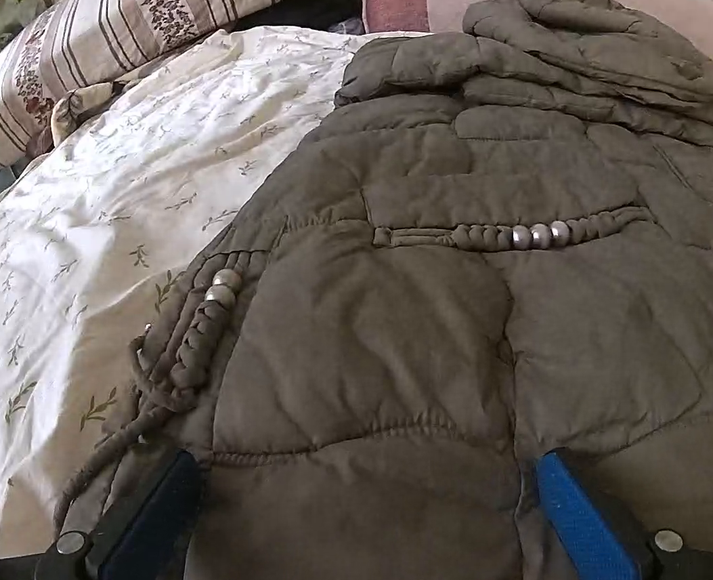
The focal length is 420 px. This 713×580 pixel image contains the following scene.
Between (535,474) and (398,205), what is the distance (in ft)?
0.42

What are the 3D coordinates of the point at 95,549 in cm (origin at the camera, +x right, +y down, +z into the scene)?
(-5.2, 4.8, 5.7)

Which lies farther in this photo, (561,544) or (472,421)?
(472,421)

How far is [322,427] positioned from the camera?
0.11 m

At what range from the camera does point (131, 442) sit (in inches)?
4.38

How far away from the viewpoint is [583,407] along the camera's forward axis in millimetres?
101

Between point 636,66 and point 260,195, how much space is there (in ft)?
1.01

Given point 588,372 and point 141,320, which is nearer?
point 588,372

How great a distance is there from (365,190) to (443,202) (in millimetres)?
38

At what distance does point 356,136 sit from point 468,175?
72 millimetres

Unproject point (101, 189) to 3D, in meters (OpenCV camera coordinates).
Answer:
(-0.236, -0.099, 0.327)

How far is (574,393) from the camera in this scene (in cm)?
10.6

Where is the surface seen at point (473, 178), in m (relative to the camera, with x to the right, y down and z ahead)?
(0.059, -0.057, 0.201)

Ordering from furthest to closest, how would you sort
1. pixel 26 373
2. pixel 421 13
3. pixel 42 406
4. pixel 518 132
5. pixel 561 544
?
pixel 421 13
pixel 518 132
pixel 26 373
pixel 42 406
pixel 561 544

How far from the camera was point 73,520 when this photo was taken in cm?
9.5

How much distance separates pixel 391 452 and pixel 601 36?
1.223 feet

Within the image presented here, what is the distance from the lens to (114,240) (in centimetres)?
22.1

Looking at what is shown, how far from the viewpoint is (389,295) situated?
135 millimetres

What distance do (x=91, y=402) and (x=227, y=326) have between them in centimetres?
6.8

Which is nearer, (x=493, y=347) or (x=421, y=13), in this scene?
(x=493, y=347)

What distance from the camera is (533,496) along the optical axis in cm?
9.1

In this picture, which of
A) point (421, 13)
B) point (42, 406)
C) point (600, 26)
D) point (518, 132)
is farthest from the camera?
point (421, 13)

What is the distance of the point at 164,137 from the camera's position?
407 millimetres
